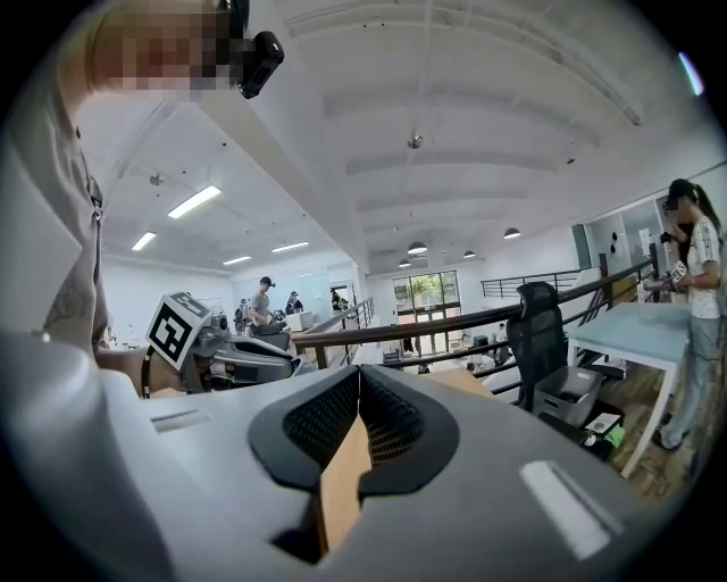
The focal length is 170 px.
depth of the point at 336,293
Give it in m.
The point at 336,293 has a depth from the camera of 5.84m.
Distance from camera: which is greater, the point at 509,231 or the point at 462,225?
Of the pair the point at 509,231 and the point at 462,225, the one farther out is the point at 462,225.
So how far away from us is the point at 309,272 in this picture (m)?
The distance between the lens and the point at 309,272 is 5.84m.
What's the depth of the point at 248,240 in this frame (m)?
The camera is separated from the point at 248,240 by 5.42m.
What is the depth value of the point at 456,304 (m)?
The point at 456,304 lies at roughly 7.02m from the camera.
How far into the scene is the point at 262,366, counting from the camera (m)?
The point at 262,366 has a depth from the camera of 0.18m.
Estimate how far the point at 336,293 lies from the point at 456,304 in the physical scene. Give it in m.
Straight-line distance, the point at 456,304 to the point at 336,293: 5.17m.
